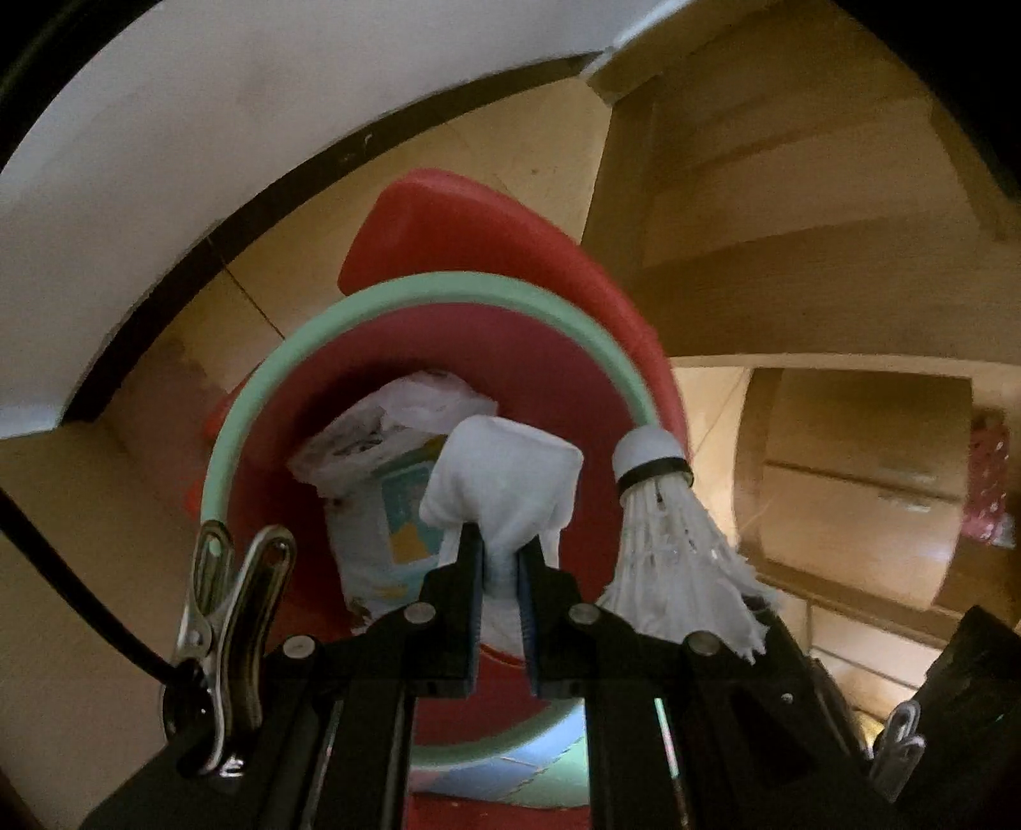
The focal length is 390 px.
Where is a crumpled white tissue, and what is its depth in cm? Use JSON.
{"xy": [505, 486], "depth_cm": 11.4}
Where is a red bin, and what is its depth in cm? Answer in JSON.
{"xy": [447, 294], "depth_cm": 15.2}
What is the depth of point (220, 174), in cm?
28.7
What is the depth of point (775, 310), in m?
0.316
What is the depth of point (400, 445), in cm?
27.7
